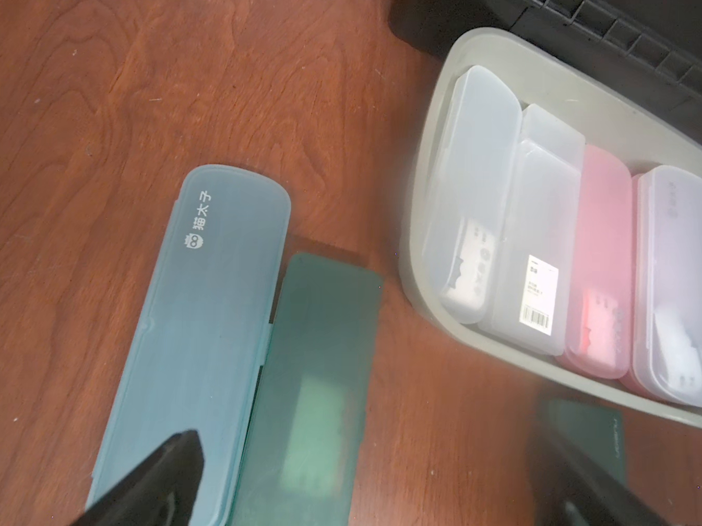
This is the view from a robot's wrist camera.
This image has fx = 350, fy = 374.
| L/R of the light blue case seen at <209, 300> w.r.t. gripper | left |
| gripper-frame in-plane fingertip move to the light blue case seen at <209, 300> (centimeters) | left: 10.1 and down: 4.4 |
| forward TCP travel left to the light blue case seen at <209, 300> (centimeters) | 12.3 |
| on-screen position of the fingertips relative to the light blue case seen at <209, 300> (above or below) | below |
